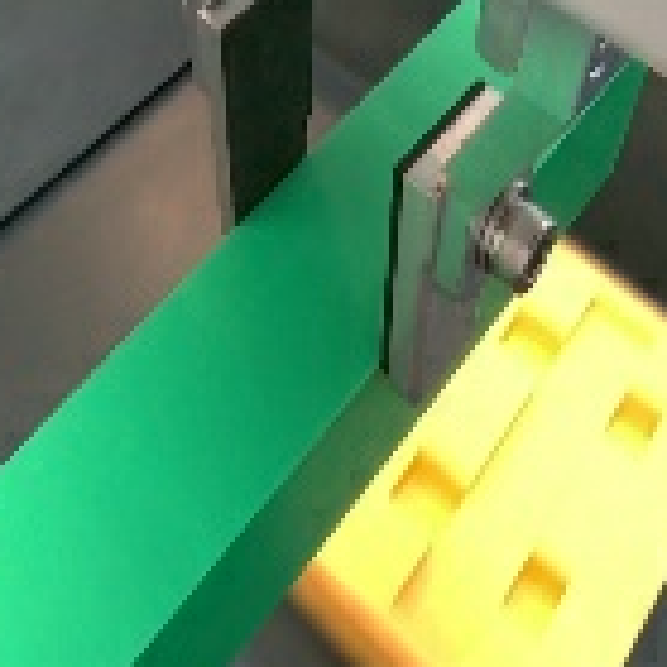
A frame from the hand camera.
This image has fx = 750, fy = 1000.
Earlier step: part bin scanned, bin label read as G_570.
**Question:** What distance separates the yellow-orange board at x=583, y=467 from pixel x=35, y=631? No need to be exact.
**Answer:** It's about 34 cm.

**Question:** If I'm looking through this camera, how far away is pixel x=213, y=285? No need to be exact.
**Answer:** About 16 cm from the camera.

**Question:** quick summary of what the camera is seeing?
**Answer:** Metal gripper jaws sit on either side of a long green block, next to a yellow piece with square recesses, over a dark grey surface.

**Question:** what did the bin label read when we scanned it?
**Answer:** G_570

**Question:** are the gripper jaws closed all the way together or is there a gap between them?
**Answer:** gap between them

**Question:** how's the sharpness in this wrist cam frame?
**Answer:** It's fairly soft and low-res, with fine detail smeared.

